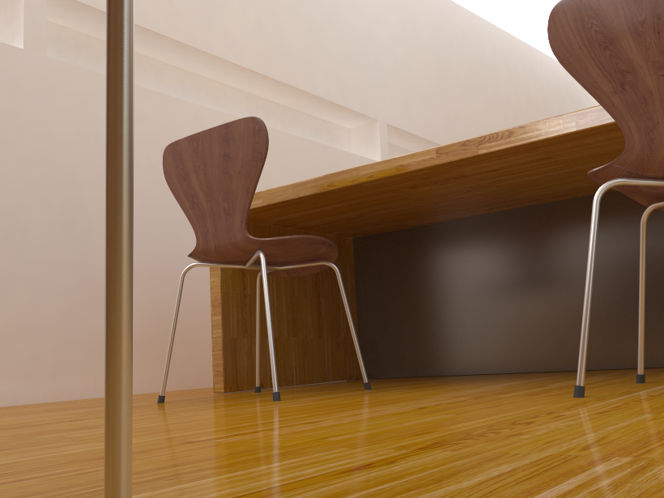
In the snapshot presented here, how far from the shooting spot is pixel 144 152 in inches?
112

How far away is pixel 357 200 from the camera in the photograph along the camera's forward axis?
7.19ft

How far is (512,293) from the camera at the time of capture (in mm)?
2442

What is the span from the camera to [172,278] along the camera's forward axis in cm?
288

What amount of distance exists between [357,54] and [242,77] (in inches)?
36.8

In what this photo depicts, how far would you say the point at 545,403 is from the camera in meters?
1.10

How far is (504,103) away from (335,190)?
414cm

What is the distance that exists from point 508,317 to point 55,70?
1.82m

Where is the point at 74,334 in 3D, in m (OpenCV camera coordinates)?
(-0.89, 0.30, 2.51)

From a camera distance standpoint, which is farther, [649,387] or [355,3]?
[355,3]

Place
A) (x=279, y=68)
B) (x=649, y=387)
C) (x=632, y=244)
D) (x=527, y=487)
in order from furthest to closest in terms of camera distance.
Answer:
(x=279, y=68) → (x=632, y=244) → (x=649, y=387) → (x=527, y=487)

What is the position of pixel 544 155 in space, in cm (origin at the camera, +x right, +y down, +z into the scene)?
(53, -24, 179)

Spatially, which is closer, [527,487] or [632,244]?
[527,487]

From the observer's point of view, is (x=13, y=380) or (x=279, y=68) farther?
(x=279, y=68)

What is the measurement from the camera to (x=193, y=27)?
316 centimetres

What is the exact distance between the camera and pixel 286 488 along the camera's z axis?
19.9 inches

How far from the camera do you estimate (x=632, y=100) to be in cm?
119

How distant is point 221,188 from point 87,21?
4.79ft

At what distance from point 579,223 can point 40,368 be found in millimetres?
1831

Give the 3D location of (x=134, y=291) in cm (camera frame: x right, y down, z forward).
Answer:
(-75, 16, 273)

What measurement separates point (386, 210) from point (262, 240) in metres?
0.71

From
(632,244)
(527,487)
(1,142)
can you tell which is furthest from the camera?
(1,142)

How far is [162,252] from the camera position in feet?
9.38
